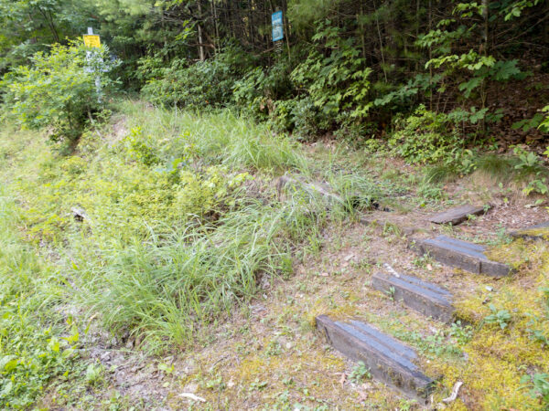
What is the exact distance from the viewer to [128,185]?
4.28 metres

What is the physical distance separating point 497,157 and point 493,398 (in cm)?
290

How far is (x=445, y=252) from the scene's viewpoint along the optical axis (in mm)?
2439

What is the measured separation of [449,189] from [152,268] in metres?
3.11

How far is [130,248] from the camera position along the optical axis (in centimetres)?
301

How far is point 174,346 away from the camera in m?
2.43

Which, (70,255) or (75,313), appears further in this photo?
(70,255)

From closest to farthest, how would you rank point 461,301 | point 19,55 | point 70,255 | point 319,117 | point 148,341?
point 461,301 < point 148,341 < point 70,255 < point 319,117 < point 19,55

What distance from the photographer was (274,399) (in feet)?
6.06

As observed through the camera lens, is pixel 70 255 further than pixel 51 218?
No

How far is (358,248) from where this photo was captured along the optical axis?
9.41 feet

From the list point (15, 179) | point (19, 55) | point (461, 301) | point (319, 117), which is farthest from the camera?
point (19, 55)

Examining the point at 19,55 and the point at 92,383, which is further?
the point at 19,55

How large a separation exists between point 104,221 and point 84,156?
13.9 feet

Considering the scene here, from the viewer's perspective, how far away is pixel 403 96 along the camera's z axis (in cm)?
503

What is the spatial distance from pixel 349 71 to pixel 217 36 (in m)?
5.14

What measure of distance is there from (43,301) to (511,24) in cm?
621

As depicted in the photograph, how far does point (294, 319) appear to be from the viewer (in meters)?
2.38

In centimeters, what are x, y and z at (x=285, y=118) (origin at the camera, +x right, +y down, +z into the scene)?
(19, -157, 607)

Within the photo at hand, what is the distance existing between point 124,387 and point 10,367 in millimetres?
775

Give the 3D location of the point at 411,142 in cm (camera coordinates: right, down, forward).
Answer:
(186, -86, 459)

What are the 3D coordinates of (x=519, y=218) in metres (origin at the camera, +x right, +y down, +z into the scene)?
(2.06, 0.11, 2.84)

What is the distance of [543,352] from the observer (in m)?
1.58
